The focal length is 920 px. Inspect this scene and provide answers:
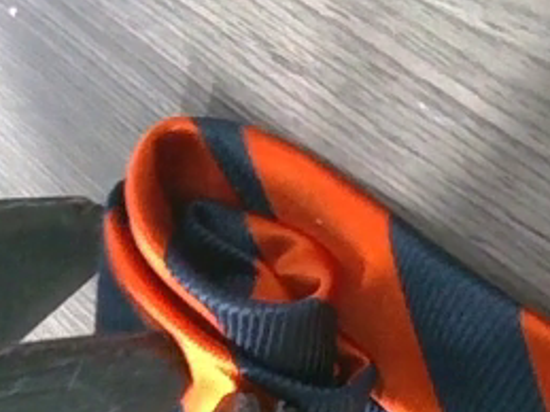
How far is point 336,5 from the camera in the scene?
131mm

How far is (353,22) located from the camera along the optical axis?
130mm

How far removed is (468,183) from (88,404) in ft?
0.222

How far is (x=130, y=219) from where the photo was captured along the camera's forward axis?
0.493 ft

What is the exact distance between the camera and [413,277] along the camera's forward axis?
134 mm

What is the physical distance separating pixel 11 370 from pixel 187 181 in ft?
0.141

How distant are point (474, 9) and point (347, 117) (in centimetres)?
2.9

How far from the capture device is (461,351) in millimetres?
130

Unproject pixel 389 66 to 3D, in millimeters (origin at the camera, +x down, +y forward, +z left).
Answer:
(-19, 128, -16)

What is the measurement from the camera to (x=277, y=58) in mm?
144

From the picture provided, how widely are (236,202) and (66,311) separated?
0.096m

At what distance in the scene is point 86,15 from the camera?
17.6 centimetres

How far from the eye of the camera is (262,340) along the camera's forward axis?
136mm

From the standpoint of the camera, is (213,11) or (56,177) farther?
(56,177)

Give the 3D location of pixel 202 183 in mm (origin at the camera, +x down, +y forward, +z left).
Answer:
(-3, 157, 12)

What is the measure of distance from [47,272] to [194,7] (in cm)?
6.9

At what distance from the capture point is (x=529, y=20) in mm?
110

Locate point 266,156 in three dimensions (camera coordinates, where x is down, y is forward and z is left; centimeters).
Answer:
(-0.8, 14.8, 0.1)
